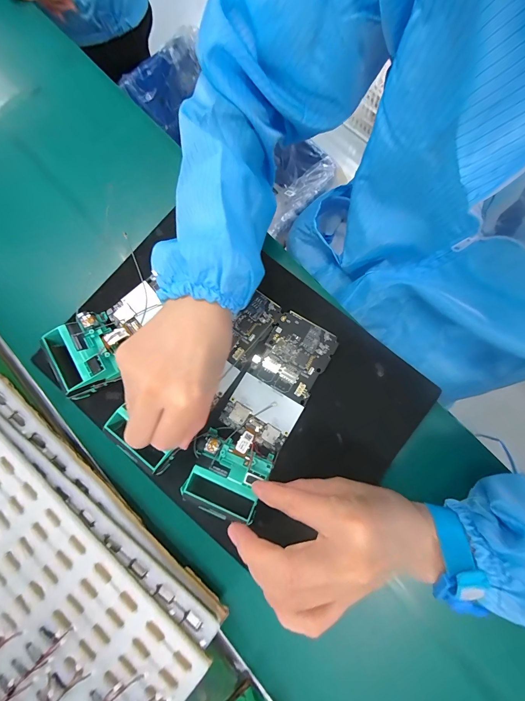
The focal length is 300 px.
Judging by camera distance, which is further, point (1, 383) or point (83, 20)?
point (83, 20)

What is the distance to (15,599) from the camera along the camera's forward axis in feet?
0.868

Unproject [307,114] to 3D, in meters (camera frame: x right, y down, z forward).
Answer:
(0.040, -0.205, 0.244)

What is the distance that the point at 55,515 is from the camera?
0.894 ft

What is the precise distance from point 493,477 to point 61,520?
0.366 metres

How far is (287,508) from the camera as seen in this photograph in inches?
8.78

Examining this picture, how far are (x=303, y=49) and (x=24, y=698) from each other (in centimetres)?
52.7

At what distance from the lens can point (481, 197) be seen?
0.147m

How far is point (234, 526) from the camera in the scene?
0.220m

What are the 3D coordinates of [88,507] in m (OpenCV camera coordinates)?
(-0.154, 0.138, 0.285)

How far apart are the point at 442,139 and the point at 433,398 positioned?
22.4cm

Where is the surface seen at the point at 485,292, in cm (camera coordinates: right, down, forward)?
(19.8, -5.2, 25.0)

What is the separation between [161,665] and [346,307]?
0.363 meters

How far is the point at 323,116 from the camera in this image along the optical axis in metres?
0.240

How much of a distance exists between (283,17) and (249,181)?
0.338ft

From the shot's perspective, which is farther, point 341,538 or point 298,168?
point 298,168

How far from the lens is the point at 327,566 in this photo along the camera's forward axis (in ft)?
0.630

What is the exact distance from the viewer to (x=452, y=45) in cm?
15.6

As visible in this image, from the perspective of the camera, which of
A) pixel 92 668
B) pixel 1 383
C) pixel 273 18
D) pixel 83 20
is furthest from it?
pixel 83 20

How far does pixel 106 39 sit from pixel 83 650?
0.845m

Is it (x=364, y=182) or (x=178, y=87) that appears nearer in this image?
(x=364, y=182)

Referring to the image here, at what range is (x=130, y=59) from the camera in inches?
23.23

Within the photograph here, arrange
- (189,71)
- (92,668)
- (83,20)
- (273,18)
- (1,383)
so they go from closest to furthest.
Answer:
(273,18) → (92,668) → (1,383) → (83,20) → (189,71)
